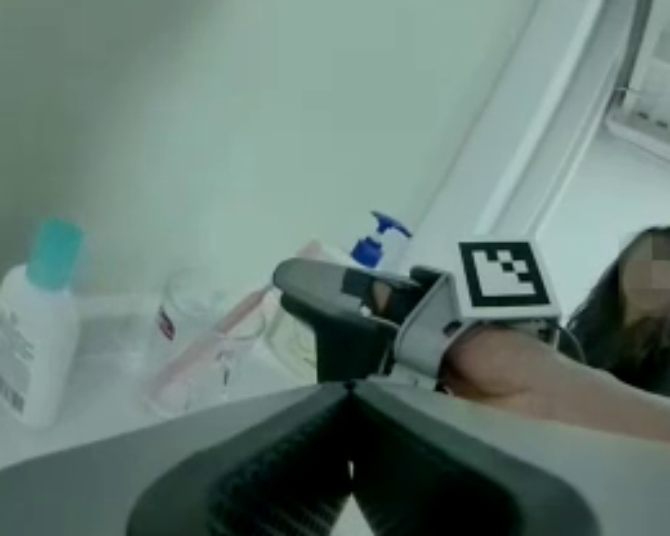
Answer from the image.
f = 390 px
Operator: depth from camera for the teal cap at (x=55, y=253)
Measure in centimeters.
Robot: About 17.2 centimetres.
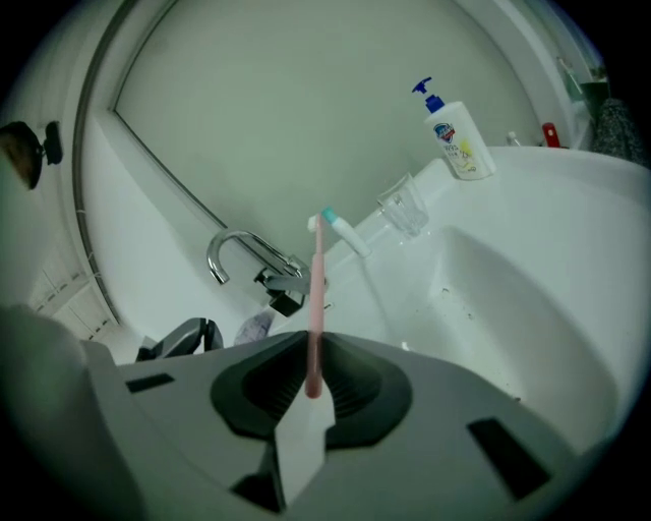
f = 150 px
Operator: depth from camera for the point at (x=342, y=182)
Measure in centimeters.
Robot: About 48.9 centimetres.
